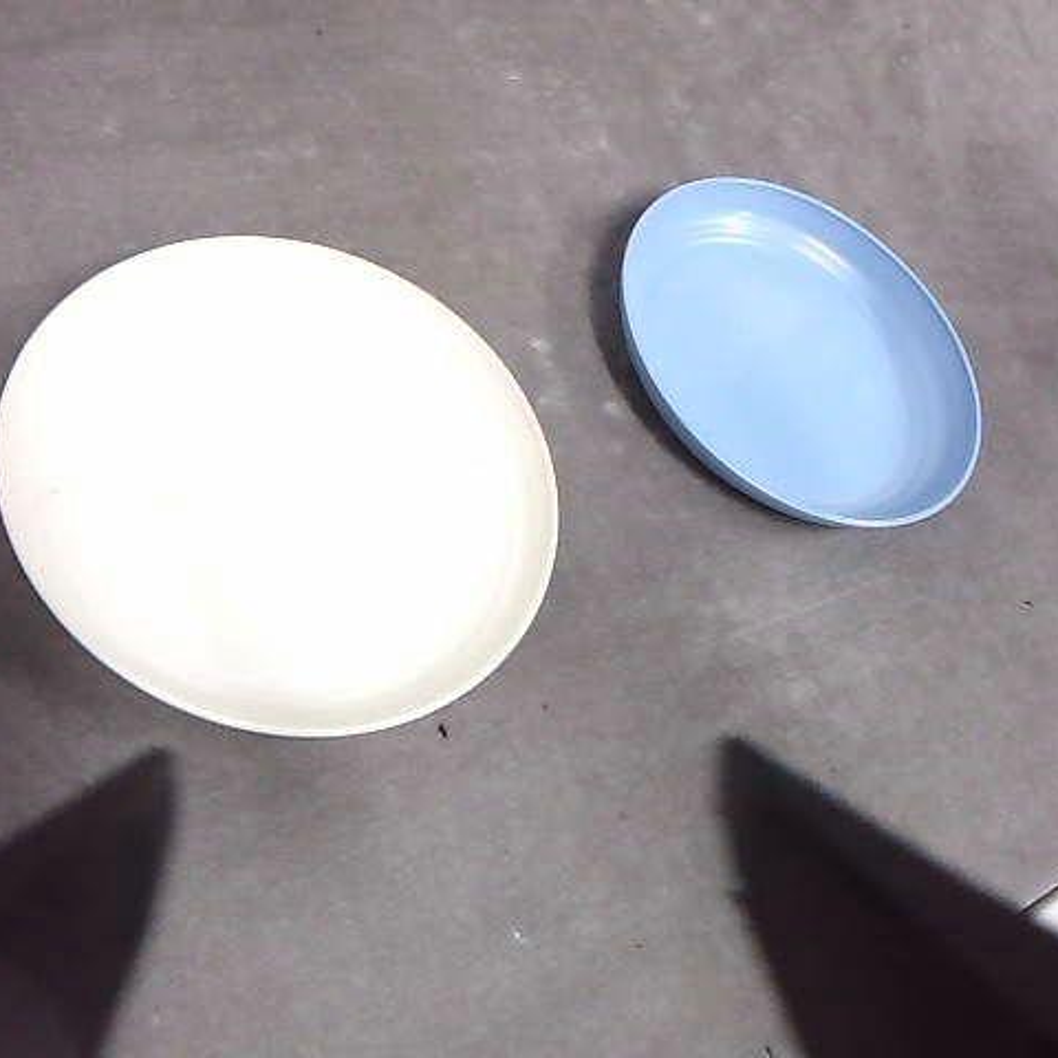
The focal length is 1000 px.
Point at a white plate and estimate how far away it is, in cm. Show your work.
Position in the image: (278, 488)
Endpoints: (19, 357), (533, 615)
Size in pixels = sqrt((533 - 19)**2 + (615 - 357)**2) = 575 px
Physical size ~ 20.1 cm
Distance from the camera = focal length * physical size / size in pixels = 1000 * 20.1 / 575 = 35.0 cm
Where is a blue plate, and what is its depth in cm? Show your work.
Position in the image: (799, 351)
Endpoints: (647, 207), (945, 505)
Size in pixels = sqrt((945 - 647)**2 + (505 - 207)**2) = 421 px
Physical size ~ 20.0 cm
Distance from the camera = focal length * physical size / size in pixels = 1000 * 20.0 / 421 = 47.5 cm
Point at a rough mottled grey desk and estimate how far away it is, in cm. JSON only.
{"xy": [393, 113], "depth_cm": 49.1}
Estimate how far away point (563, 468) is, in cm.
43.3
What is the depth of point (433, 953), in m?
0.33
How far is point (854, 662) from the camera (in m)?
0.44
